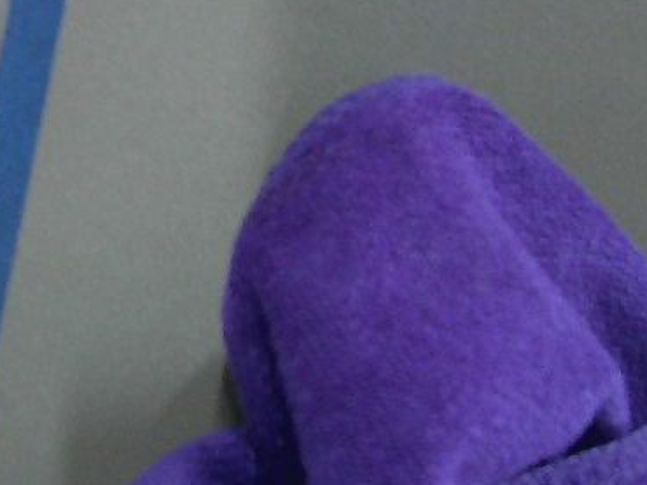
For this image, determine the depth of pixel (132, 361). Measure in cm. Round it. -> 16 centimetres
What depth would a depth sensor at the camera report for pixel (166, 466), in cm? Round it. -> 14 centimetres
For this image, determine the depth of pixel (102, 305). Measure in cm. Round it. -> 16 centimetres
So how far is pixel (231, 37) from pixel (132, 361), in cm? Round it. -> 7 centimetres
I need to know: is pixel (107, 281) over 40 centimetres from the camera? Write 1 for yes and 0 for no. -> 0
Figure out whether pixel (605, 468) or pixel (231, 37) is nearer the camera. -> pixel (605, 468)
